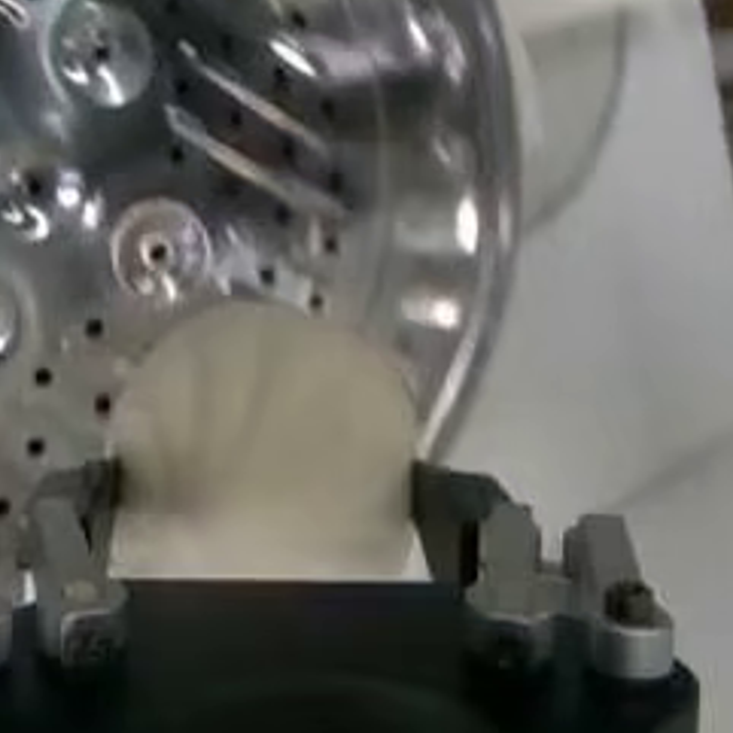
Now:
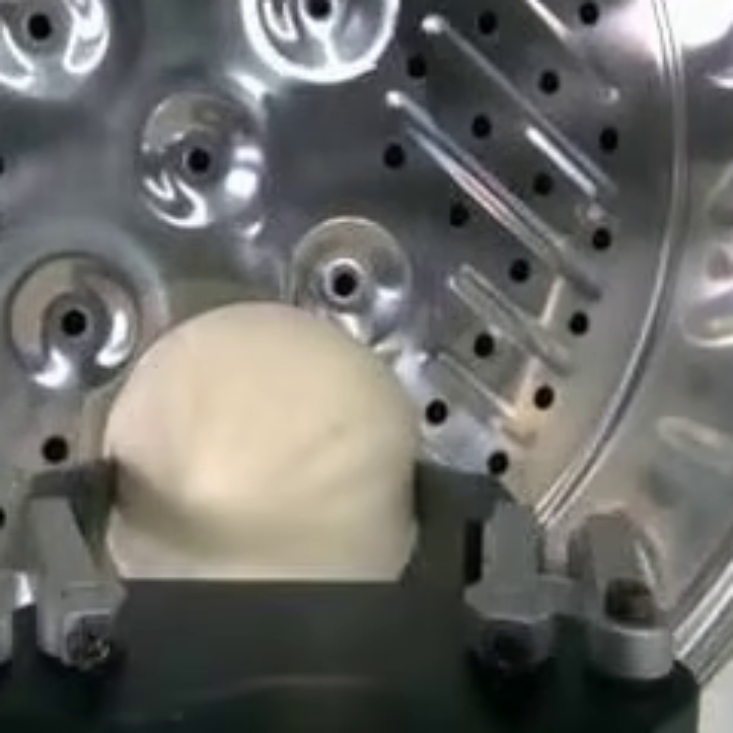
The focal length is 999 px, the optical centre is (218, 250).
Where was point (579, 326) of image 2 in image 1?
[332, 248]
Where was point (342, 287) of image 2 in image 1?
[156, 257]
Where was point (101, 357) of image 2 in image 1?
out of view
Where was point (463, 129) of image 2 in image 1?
[224, 124]
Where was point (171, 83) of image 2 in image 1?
[2, 134]
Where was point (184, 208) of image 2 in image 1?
[31, 224]
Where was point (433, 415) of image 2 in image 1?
hidden
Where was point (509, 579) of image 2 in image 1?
on the gripper
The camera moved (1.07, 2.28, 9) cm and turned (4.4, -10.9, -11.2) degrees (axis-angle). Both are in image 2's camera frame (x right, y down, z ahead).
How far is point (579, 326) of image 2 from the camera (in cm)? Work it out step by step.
Same point in image 1: (332, 248)
Lens distortion: small
Without the rotation = (332, 248) rotated by (-4.4, 10.9, 11.2) degrees = (521, 368)
Parallax in x = 521 - 579 = -58 px
Pixels from centre = 521 - 218 = 303 px
Depth = (focal length × move right - pixels from centre × move ahead) / parallax = (999 × 1.07 - 303 × 9) / (-58) = (1068.93 - 2727) / (-58) = -1658.07 / (-58) = 28.6 cm
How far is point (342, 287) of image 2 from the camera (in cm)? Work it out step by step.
Same point in image 1: (156, 257)
Lens distortion: small
Without the rotation = (156, 257) rotated by (-4.4, 10.9, 11.2) degrees = (338, 340)
Parallax in y = 340 - 287 = 53 px
Pixels from centre = 340 - 250 = 90 px
Depth = (focal length × move down - pixels from centre × move ahead) / parallax = (999 × 2.28 - 90 × 9) / 53 = (2277.72 - 810) / 53 = 1467.72 / 53 = 27.7 cm
